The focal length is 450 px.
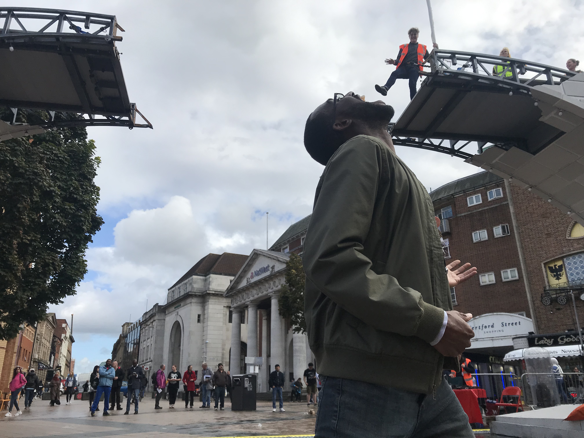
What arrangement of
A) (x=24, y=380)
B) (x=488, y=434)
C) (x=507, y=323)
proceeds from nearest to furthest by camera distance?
(x=488, y=434), (x=24, y=380), (x=507, y=323)

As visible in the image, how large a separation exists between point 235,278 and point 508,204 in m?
29.7

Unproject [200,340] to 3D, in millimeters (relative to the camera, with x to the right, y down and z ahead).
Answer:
(-11504, 15348, 57125)

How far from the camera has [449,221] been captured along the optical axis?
1362 inches

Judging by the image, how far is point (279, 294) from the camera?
40.2m

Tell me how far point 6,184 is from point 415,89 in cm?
1366

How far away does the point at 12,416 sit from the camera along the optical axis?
16.1 metres

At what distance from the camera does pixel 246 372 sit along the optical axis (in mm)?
30188

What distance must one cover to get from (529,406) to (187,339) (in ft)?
155

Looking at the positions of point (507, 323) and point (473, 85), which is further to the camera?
point (507, 323)

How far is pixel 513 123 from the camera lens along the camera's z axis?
13.0 meters

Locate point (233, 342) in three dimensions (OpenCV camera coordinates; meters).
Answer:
(-6.38, 13.58, 49.72)

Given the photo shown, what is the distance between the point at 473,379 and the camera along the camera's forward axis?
1708 centimetres

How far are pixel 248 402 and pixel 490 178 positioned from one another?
2408 centimetres

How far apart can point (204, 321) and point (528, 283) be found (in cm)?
4029

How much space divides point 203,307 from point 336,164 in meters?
59.5

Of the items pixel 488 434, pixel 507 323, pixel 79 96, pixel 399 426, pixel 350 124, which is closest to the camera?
pixel 399 426

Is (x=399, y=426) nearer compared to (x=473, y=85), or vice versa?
(x=399, y=426)

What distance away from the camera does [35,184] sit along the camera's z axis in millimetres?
16125

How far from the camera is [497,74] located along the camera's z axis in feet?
38.5

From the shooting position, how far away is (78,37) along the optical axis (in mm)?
9547

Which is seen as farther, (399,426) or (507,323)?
(507,323)

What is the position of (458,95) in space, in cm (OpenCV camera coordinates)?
(440, -327, 1197)
